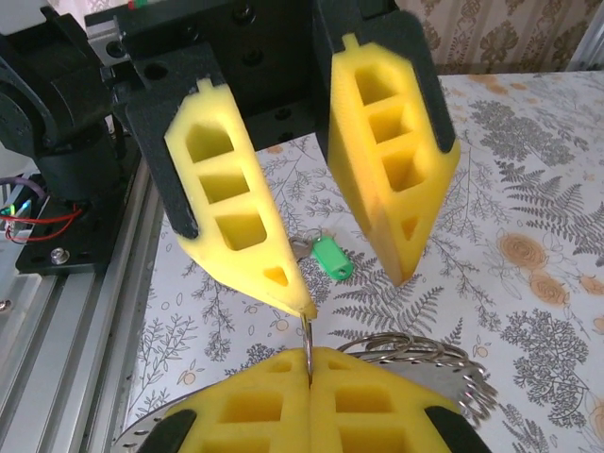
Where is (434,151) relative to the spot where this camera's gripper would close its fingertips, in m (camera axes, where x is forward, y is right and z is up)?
(0.002, 0.033, 0.055)

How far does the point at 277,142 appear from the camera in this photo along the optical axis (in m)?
0.15

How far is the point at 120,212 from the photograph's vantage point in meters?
0.34

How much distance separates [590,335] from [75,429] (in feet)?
1.17

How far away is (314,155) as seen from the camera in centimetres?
42.1

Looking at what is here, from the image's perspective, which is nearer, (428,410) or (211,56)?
(428,410)

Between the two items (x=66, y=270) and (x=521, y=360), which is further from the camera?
(x=66, y=270)

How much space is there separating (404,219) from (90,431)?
242mm

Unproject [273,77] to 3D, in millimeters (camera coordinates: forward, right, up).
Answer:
(121, -10, 49)

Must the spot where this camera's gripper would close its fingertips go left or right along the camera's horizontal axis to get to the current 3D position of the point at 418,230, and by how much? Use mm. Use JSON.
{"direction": "right", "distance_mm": 28}

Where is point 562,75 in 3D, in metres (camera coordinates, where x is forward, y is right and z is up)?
(0.592, 0.420, 0.246)

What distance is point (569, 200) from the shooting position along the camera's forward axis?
1.233ft

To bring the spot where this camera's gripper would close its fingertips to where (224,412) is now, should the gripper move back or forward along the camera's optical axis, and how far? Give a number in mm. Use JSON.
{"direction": "back", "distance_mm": 27}

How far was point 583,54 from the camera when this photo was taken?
66.1cm

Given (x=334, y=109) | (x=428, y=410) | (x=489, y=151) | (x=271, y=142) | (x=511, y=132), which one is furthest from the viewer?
(x=511, y=132)

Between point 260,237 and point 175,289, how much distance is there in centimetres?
21.5

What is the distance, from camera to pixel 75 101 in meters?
0.26

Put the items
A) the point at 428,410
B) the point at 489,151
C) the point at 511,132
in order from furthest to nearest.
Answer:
the point at 511,132 > the point at 489,151 > the point at 428,410

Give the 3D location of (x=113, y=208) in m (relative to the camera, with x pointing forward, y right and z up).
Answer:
(0.337, -0.176, 0.017)

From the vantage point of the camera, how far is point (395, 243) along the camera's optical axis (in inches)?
3.74

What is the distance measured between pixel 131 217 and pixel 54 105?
0.12 meters

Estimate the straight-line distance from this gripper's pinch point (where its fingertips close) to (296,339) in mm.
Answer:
177

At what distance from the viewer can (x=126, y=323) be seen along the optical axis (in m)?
0.28

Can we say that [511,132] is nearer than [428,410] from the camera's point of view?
No

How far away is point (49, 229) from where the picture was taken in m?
0.32

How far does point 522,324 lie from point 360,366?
25.4 centimetres

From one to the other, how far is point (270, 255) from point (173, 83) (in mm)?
51
